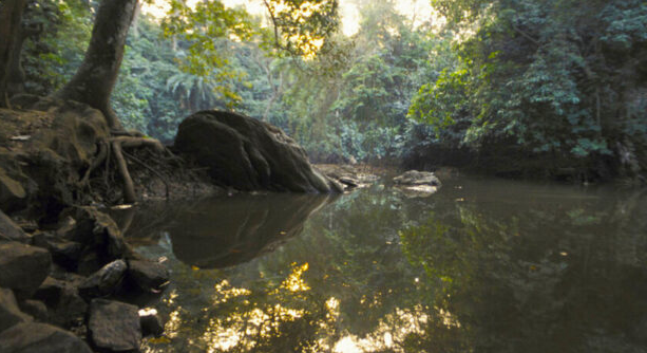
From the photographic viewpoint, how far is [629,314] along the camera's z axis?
162 cm

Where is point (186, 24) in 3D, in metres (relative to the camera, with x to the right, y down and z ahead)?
(-3.04, -3.38, 7.74)

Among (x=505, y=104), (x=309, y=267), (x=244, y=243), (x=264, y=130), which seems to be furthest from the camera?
(x=505, y=104)

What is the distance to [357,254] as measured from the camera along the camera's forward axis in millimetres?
2732

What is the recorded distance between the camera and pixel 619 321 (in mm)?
1549

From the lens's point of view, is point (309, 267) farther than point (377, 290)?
Yes

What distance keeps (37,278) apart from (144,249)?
3.71 feet

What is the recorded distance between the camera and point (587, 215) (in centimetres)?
451

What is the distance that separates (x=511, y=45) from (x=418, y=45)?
6669mm

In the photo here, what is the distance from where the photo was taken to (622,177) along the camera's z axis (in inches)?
405

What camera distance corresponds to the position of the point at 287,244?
3.01 meters

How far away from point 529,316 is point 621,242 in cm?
219

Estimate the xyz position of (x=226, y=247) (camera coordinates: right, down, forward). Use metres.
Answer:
(-0.78, 0.58, 2.86)

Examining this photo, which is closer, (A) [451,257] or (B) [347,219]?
(A) [451,257]

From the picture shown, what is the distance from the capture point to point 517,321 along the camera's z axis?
1.57 metres

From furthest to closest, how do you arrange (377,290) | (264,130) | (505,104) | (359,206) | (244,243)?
(505,104) > (264,130) > (359,206) > (244,243) > (377,290)

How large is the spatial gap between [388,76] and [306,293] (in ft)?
53.1

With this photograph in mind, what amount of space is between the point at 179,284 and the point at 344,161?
20.1m

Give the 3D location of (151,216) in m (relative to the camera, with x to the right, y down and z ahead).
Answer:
(-1.97, 0.45, 4.07)

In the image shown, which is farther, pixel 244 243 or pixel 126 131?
pixel 126 131

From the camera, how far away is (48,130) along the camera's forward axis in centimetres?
434

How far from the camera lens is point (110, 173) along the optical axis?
16.6 feet

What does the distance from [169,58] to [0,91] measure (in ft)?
72.5
